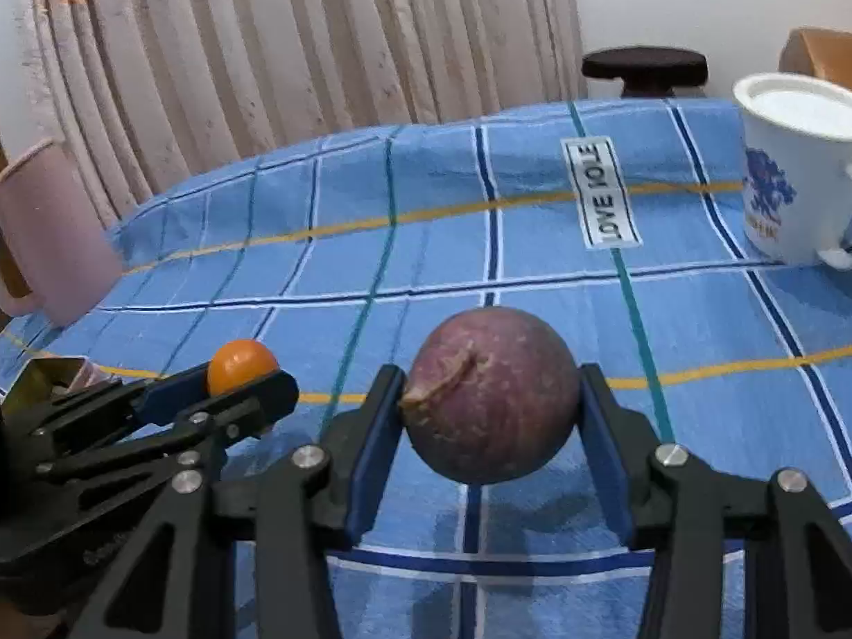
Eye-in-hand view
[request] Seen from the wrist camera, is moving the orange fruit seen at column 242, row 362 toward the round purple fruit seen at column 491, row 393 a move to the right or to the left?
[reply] Right
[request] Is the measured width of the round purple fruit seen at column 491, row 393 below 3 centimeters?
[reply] No
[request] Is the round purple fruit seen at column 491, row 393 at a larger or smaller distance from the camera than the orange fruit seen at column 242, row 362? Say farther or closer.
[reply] Closer
